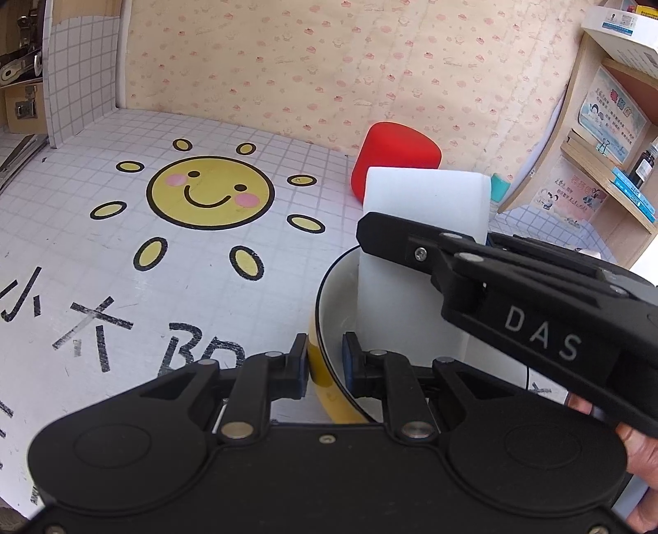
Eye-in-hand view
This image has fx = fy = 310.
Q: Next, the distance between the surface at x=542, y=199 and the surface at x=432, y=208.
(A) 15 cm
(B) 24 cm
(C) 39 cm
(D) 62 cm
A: (C)
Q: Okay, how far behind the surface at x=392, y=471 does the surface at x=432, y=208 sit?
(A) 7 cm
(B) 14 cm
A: (A)
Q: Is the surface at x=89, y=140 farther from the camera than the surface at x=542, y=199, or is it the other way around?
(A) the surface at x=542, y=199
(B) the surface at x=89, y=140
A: (A)
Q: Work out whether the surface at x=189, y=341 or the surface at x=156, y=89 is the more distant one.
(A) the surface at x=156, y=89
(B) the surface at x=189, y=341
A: (A)
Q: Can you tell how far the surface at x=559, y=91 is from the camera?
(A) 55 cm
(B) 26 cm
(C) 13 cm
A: (B)
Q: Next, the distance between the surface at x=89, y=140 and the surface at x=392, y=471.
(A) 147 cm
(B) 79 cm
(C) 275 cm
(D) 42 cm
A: (D)
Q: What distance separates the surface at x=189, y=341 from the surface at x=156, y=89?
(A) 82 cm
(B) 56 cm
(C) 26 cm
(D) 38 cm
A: (D)
